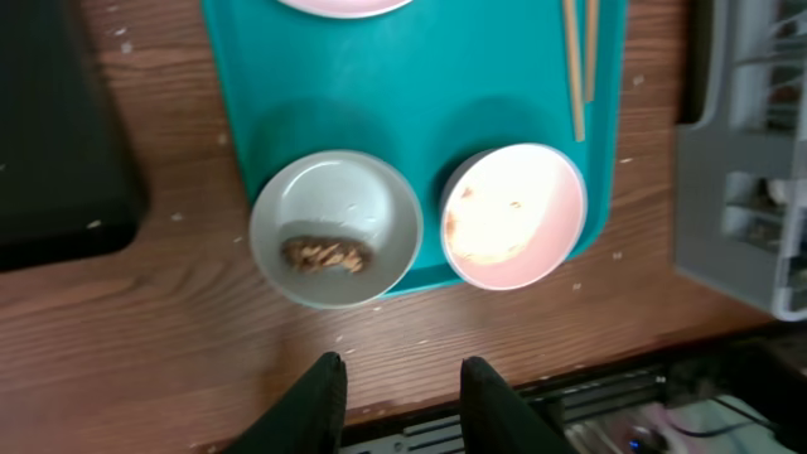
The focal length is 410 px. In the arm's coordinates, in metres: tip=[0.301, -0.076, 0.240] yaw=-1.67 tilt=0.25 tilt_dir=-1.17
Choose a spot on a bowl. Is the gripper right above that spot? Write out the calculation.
Bowl: pixel (337, 196)
Spot straight below the gripper: (336, 171)
Gap right in the image ≈ -0.001 m
Gap up in the image ≈ -0.021 m
Image right, in the arm's axes = (cos(yaw), sin(yaw)) = (cos(-1.67), sin(-1.67)) = (-0.099, -0.995)
Image up, in the arm's axes = (-sin(yaw), cos(yaw)) = (0.995, -0.099)
Move = gap right × image right + gap up × image up = -0.001 × (-0.099, -0.995) + (-0.021) × (0.995, -0.099) = (-0.021, 0.003) m
Target = tip + move = (0.301, -0.076) + (-0.021, 0.003) = (0.280, -0.073) m
Distance to move = √((-0.021)² + 0.003²) = 0.021 m
Lined up (within 0.02 m)? 0.021 ≥ 0.02, so no
